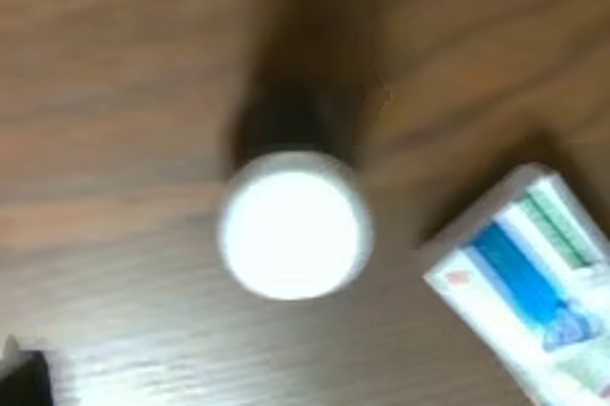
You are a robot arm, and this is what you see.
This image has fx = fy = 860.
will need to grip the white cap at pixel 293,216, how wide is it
0.032 metres

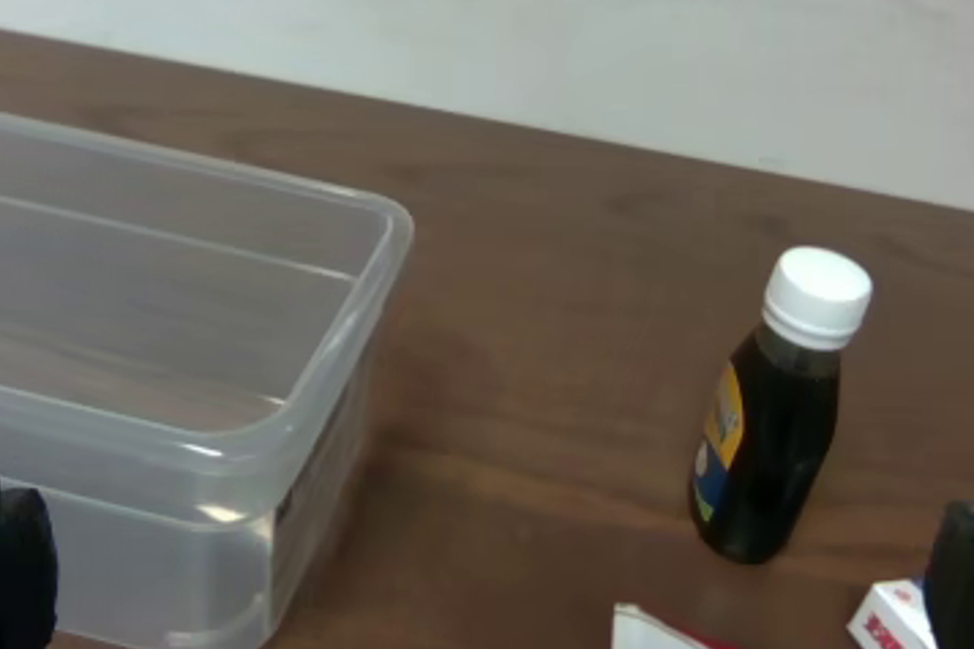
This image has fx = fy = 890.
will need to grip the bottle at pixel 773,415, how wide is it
0.037 metres

